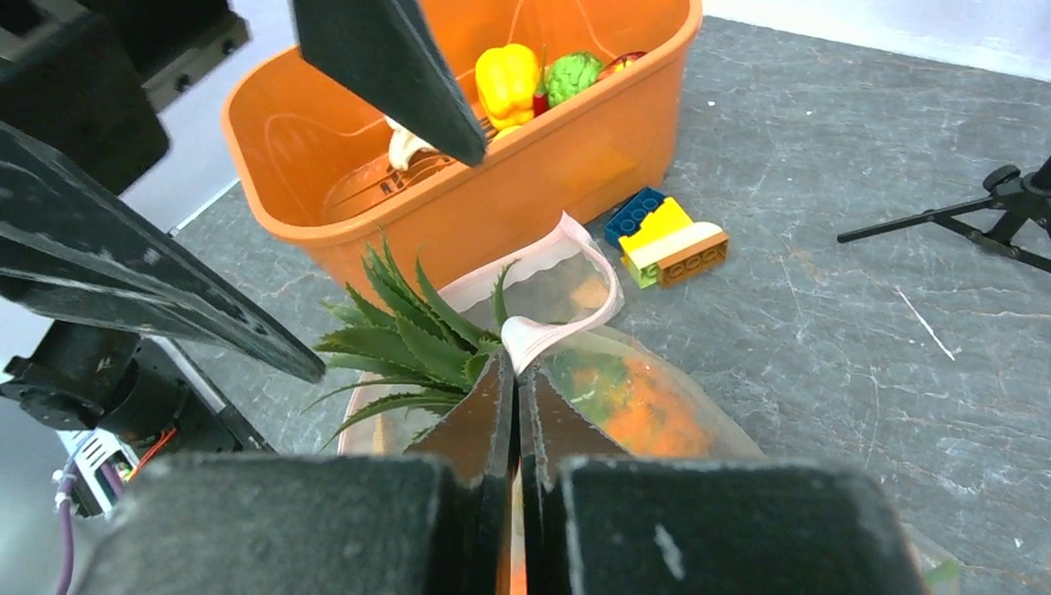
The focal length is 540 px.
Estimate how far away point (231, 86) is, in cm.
70.1
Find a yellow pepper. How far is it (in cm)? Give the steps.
Location: (508, 65)
Opposite edges: (478, 93), (539, 79)
Apparent size = √((539 - 478)² + (93 - 79)²) = 63 px
True size ≈ 6.7 cm
Distance from the camera = focal length · true size / apparent size = 540 · 6.7 / 63 = 57.4 cm
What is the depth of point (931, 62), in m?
0.549
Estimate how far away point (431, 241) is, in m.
0.401
